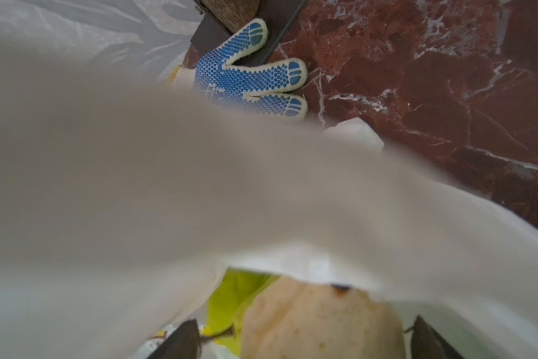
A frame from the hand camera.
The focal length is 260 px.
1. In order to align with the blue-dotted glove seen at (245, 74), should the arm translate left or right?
Compared with the jaws, the blue-dotted glove seen at (245, 74) is off to the left.
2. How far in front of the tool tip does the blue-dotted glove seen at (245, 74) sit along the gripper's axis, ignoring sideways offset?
Only counting the approach direction, the blue-dotted glove seen at (245, 74) is forward of the fingertip plane by 0.239 m.
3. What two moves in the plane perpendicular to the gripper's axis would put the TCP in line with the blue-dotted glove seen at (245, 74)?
Aligning the claw with the blue-dotted glove seen at (245, 74) in the gripper's own frame takes 0.065 m to the left and 0.064 m up.
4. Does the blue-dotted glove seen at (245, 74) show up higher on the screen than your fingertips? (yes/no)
Yes.
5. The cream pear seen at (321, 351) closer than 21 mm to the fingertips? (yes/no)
Yes
